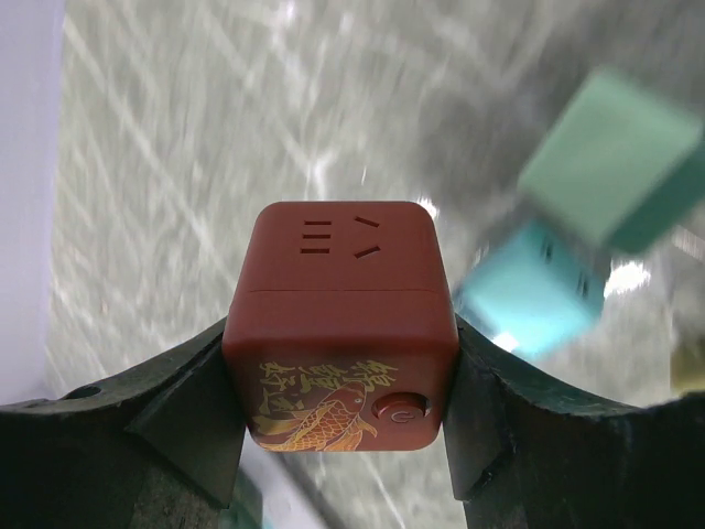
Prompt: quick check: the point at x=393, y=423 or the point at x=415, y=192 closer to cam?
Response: point at x=393, y=423

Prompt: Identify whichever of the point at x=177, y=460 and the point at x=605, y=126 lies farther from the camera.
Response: point at x=605, y=126

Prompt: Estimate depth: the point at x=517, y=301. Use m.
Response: 0.159

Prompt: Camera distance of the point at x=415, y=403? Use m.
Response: 0.108

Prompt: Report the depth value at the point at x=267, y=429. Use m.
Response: 0.118

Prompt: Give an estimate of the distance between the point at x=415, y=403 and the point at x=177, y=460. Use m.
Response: 0.055

